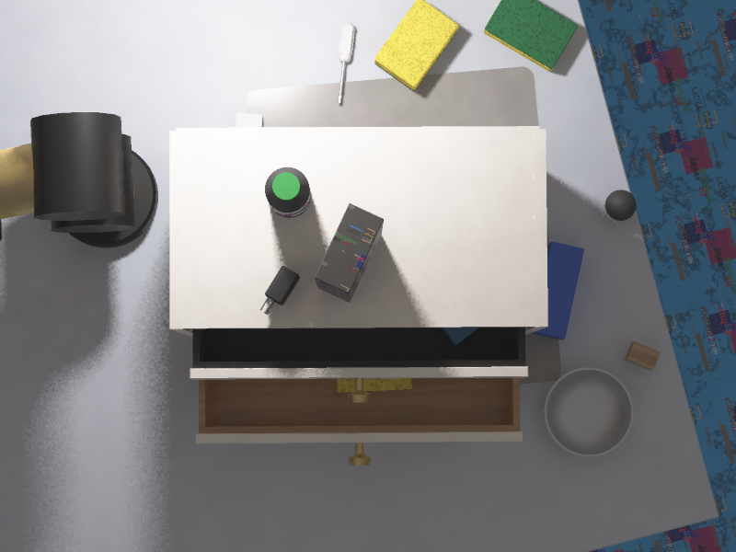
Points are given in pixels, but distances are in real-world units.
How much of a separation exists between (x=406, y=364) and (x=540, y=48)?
49.7cm

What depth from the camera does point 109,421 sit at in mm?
2483

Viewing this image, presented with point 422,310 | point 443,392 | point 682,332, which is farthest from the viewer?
point 682,332

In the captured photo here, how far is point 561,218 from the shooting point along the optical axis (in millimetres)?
2503

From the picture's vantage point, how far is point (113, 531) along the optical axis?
247.4 cm

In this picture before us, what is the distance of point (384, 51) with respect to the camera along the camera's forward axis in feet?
8.128

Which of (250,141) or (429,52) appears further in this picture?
(429,52)

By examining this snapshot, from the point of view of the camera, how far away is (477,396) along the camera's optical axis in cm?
238.4

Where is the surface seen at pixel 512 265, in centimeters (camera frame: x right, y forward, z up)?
(16.6, 222.4, 1.2)

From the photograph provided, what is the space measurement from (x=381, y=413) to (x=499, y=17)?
53.4 centimetres

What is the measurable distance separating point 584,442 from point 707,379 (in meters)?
0.738

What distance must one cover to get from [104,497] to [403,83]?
655 millimetres

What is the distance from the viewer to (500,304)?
87.46 inches

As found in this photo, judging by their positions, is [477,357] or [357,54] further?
[357,54]

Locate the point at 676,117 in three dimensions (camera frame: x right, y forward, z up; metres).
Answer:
(0.507, 3.185, 0.260)

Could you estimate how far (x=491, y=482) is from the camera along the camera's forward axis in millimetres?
2481

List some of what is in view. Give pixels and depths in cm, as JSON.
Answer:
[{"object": "screwdriver", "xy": [345, 51], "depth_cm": 249.7}, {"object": "ball", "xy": [620, 205], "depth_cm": 246.5}]

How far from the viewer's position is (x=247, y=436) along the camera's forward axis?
91.04 inches
